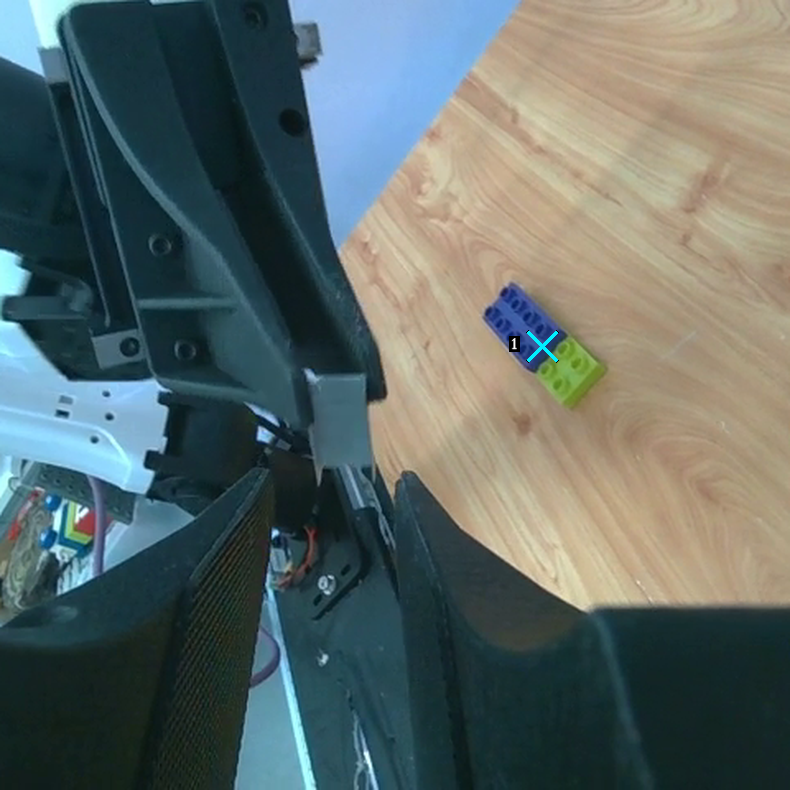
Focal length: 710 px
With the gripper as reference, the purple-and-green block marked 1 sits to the right.
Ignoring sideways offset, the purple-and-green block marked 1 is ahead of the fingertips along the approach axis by 21.7cm.
